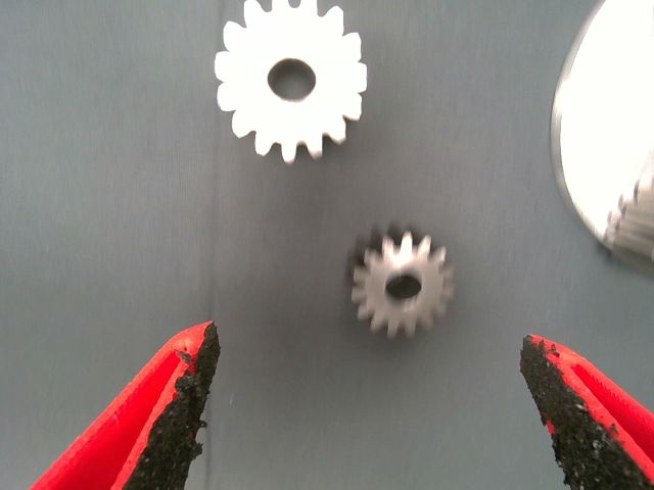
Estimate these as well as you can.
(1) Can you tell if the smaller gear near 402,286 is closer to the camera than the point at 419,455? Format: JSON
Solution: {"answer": true}
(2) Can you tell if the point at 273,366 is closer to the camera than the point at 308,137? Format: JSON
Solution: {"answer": false}
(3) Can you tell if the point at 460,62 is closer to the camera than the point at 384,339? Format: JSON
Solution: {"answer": true}
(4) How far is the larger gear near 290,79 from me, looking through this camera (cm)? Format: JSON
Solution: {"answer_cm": 15.4}
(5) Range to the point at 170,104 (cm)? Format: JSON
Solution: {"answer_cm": 16.0}
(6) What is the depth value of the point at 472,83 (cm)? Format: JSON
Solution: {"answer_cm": 16.8}
